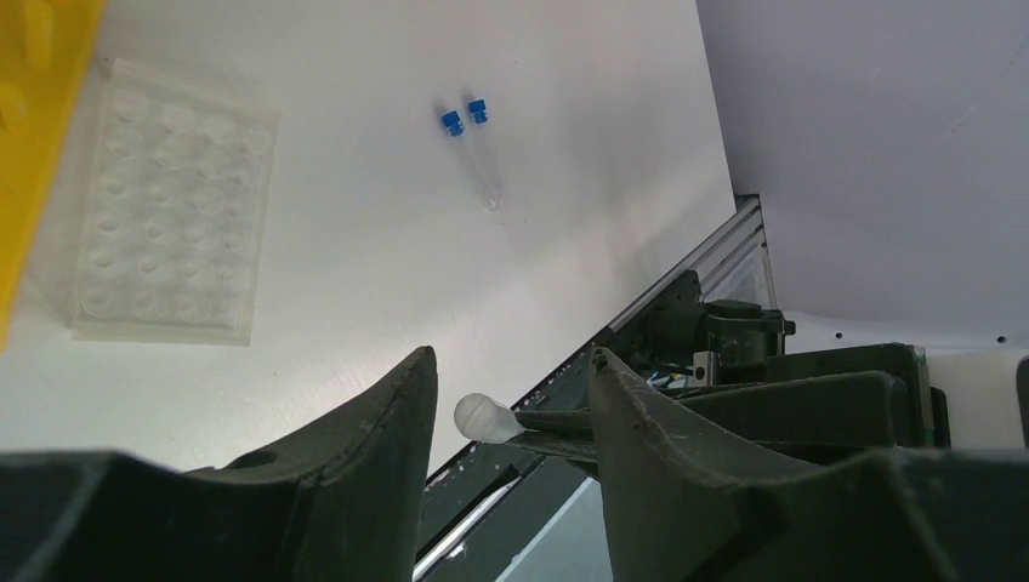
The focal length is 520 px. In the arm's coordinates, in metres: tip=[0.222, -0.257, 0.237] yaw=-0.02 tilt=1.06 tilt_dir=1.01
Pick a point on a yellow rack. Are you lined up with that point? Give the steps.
Yellow rack: pixel (47, 29)
Spot straight below the gripper: (264, 315)
Gap right in the picture ≈ -0.095 m
Gap up in the picture ≈ 0.139 m
Picture right, in the arm's axes = (cos(yaw), sin(yaw)) = (cos(-0.02), sin(-0.02)) = (1.000, -0.020)
Picture up, in the arm's axes = (-sin(yaw), cos(yaw)) = (0.020, 1.000)
Move = gap right × picture right + gap up × picture up = -0.095 × (1.000, -0.020) + 0.139 × (0.020, 1.000) = (-0.092, 0.141) m
New position = tip + move = (0.222, -0.257) + (-0.092, 0.141) = (0.130, -0.116) m
Distance to move = √((-0.092)² + 0.141²) = 0.168 m
Lined up (within 0.02 m)? 0.168 ≥ 0.02, so no
